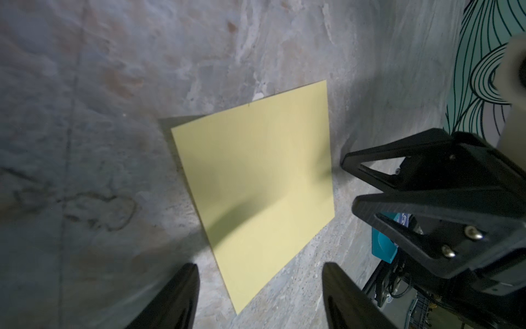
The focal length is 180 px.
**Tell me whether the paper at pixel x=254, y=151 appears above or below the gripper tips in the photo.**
The paper at pixel x=254, y=151 appears above the gripper tips in the photo.

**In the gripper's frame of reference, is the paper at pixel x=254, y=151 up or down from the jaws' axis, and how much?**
The gripper should go 4.7 centimeters up.

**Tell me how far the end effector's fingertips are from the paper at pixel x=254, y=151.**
6.1 centimeters in a straight line.

